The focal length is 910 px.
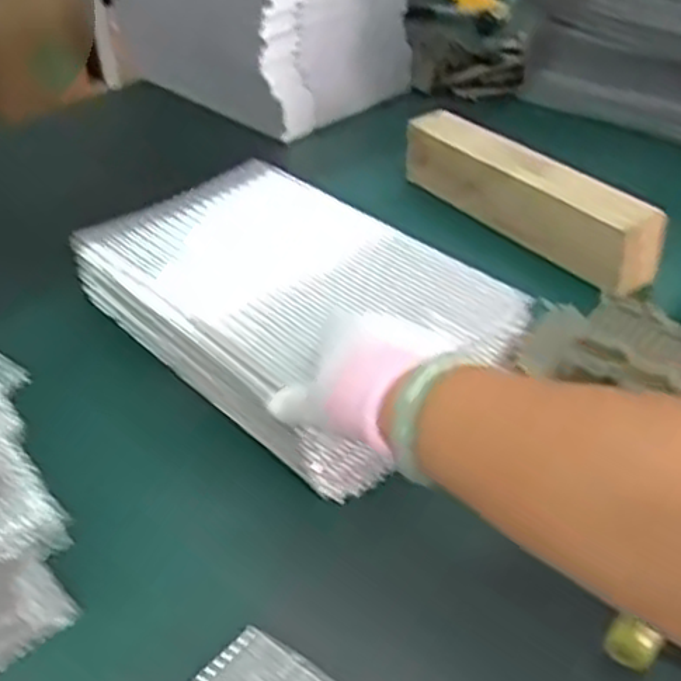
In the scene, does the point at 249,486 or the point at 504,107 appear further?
the point at 504,107

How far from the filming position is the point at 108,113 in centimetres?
107.6

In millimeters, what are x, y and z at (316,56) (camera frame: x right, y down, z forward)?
(-27, -315, 1009)

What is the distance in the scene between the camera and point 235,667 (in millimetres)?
503

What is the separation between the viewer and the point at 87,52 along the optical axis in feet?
7.662

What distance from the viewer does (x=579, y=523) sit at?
38.8 cm

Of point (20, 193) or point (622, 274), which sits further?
point (20, 193)

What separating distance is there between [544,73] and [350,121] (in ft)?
0.757

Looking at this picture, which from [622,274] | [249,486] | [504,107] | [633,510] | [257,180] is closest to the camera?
[633,510]

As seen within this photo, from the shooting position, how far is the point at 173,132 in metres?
1.074

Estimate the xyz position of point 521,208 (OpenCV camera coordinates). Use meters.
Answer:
(0.160, -0.117, 0.812)

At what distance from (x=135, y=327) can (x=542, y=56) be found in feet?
1.973

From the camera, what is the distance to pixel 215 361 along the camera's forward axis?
2.168ft

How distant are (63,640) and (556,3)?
841mm

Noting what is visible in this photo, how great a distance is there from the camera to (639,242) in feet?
2.385

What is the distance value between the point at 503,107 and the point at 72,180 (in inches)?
20.45

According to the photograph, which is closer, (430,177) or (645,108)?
(430,177)

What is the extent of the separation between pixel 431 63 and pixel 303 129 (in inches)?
7.28

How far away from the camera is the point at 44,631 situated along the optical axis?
0.523 meters

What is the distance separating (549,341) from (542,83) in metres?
0.520

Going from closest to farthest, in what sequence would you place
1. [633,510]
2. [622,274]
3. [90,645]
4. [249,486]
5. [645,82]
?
[633,510] → [90,645] → [249,486] → [622,274] → [645,82]

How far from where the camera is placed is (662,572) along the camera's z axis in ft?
1.190

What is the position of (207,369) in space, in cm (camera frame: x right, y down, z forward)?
(-9.9, 2.2, 67.3)
